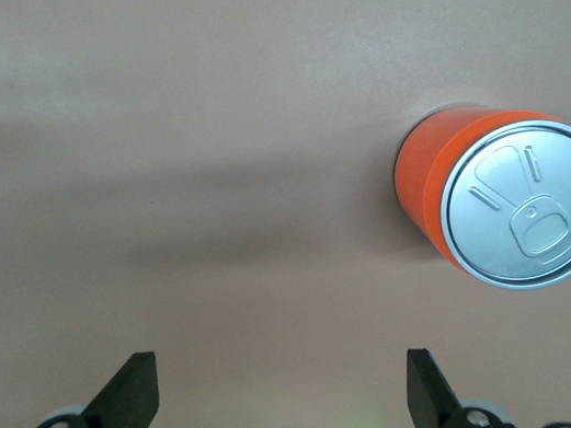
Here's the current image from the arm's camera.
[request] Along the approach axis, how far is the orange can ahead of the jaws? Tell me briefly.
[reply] 23.5 centimetres along the approach axis.
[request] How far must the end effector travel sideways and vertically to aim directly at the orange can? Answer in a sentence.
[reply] Translate 19.8 centimetres right and 4.4 centimetres up.
